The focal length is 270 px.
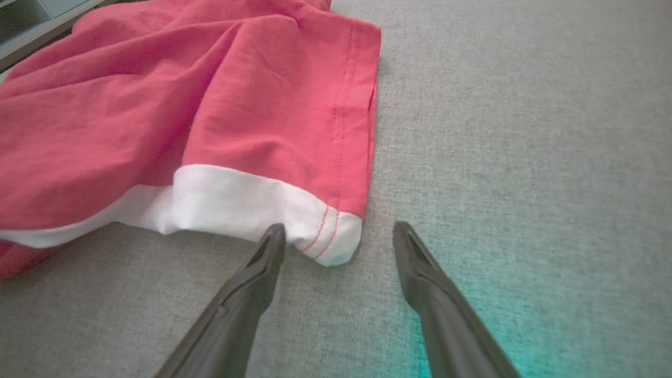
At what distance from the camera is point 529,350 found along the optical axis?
0.08 meters

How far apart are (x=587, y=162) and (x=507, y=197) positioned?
0.04m

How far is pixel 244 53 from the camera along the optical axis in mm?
128

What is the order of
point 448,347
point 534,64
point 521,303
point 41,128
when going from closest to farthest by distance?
point 448,347, point 521,303, point 41,128, point 534,64

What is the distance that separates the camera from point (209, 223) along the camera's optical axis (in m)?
0.09

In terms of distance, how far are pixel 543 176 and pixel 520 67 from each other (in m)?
0.08

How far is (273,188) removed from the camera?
10.2 cm

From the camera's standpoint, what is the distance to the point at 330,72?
0.16 metres

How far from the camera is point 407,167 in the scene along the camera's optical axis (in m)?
0.12

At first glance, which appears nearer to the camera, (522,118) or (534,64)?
(522,118)

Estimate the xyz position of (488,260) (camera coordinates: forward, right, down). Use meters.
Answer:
(0.096, 0.056, 0.026)

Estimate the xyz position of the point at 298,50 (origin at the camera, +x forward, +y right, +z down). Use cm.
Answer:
(15.4, -2.1, -7.8)

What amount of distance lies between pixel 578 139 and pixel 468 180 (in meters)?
0.06

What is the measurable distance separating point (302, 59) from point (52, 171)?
0.12 m

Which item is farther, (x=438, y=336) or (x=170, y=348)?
(x=170, y=348)

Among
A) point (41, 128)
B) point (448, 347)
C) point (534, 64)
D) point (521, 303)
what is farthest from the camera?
point (534, 64)

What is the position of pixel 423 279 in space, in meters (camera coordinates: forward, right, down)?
(0.078, 0.026, 0.027)

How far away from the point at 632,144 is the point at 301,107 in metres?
0.15

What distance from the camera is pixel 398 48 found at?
0.607 ft

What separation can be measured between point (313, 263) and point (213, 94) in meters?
0.08

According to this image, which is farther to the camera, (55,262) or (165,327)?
(55,262)

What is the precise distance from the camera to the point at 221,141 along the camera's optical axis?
0.10 meters

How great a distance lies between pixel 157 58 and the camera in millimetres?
132
